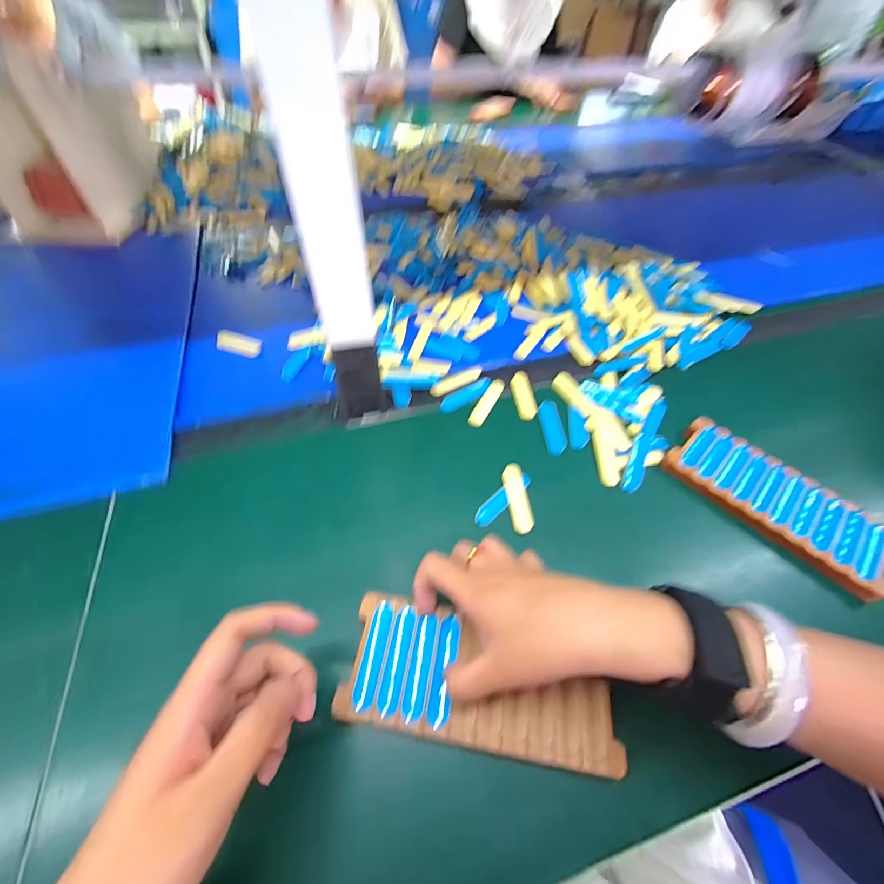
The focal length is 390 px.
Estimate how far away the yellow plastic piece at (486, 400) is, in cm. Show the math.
Opposite edges: (501, 379), (471, 426)
Real size ≈ 5.9 cm
Size in the image = √((501 − 471)² + (426 − 379)²) = 56 px
Depth = focal length × real size ÷ size in the image = 390 × 5.9 ÷ 56 = 41.1 cm
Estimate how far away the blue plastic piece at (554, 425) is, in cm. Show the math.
Opposite edges: (544, 400), (560, 454)
Real size ≈ 5.7 cm
Size in the image = √((560 − 544)² + (454 − 400)²) = 56 px
Depth = focal length × real size ÷ size in the image = 390 × 5.7 ÷ 56 = 39.7 cm
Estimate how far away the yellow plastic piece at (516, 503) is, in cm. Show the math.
Opposite edges: (510, 463), (526, 534)
Real size ≈ 6.4 cm
Size in the image = √((526 − 510)² + (534 − 463)²) = 73 px
Depth = focal length × real size ÷ size in the image = 390 × 6.4 ÷ 73 = 34.2 cm
